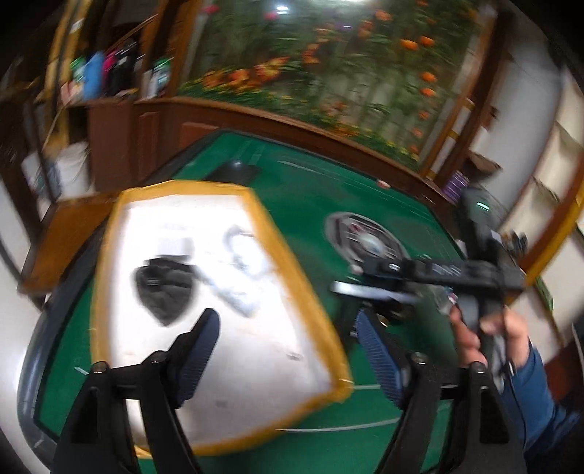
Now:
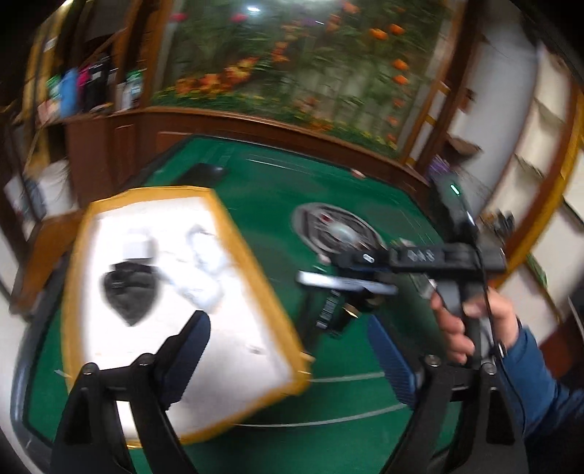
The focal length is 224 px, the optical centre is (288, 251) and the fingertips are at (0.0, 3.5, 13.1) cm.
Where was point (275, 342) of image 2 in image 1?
[314, 349]
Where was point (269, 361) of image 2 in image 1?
[307, 368]
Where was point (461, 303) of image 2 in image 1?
[478, 319]
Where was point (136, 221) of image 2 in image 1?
[170, 215]
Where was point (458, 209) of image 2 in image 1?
[486, 225]
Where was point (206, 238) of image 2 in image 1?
[246, 239]
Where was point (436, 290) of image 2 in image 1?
[456, 305]
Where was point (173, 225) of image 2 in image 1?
[211, 223]
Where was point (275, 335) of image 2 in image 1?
[315, 342]
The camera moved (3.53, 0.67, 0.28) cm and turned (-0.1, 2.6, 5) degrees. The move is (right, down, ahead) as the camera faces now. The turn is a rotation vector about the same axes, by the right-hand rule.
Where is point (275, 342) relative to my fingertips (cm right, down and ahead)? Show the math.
Match in image 1: (314, 349)
Lens distortion: too large to triangulate
Estimated depth ~ 19.1 cm
Right of the camera ~ -1.2 cm
Down from the camera ~ 8.2 cm
From the fingertips = (right, down, depth) - fingertips = (-1.2, 8.2, 19.1) - (0.0, 3.5, 13.1) = (-1.2, 4.7, 6.0) cm
If I closed now, would that point be between the fingertips? no
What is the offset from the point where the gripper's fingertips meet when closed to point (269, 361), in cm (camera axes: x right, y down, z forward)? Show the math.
Match in image 1: (307, 368)
Lens distortion: too large to triangulate
Estimated depth ~ 18.8 cm
Right of the camera ~ -1.7 cm
Down from the camera ~ 10.1 cm
From the fingertips = (right, down, depth) - fingertips = (-1.7, 10.1, 18.8) - (0.0, 3.5, 13.1) = (-1.7, 6.6, 5.7) cm
If I closed now, would that point be between the fingertips? no
